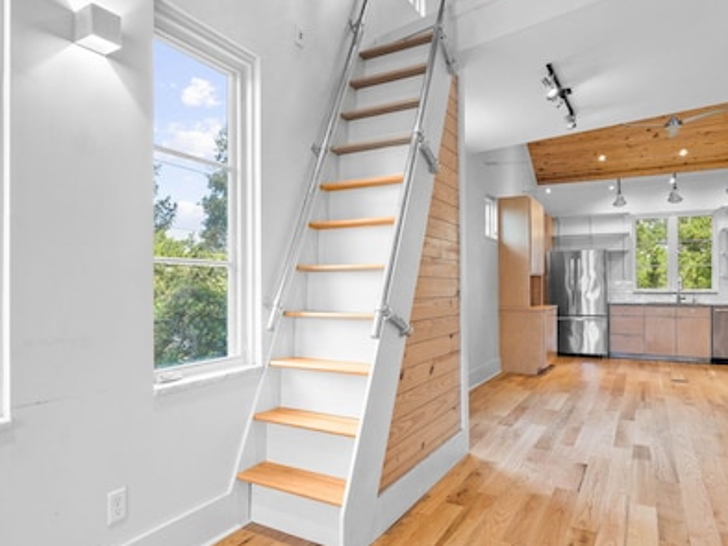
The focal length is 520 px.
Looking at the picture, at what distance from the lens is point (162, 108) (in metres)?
2.29

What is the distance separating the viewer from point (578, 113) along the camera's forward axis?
472 cm

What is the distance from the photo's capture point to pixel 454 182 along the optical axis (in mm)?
3513

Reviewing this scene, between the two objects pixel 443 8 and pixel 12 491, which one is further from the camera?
pixel 443 8

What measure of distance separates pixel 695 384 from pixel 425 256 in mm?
5186

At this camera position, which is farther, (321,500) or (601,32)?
(601,32)

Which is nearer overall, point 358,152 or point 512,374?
point 358,152

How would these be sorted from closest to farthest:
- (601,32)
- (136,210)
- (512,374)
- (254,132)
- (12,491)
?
1. (12,491)
2. (136,210)
3. (254,132)
4. (601,32)
5. (512,374)

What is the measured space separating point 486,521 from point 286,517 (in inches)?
38.9

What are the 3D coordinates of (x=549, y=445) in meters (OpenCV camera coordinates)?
(1.35, 1.27, 3.87)

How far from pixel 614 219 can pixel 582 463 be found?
6804 mm

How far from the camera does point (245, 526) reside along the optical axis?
241cm

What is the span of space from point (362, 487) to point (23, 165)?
5.73 feet

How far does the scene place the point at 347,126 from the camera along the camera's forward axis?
3402mm

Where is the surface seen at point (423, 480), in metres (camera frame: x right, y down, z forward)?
(0.32, 1.15, 2.88)

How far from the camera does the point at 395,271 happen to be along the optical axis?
2532 millimetres

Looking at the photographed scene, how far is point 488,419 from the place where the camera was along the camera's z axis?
4.58 m

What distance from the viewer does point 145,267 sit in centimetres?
204

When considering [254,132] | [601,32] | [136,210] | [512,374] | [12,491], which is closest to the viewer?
[12,491]

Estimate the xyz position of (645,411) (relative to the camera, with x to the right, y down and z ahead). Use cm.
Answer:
(261, 130, 495)

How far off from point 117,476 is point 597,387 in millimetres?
5561

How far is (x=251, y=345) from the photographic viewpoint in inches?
103

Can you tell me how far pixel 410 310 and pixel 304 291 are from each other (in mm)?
644
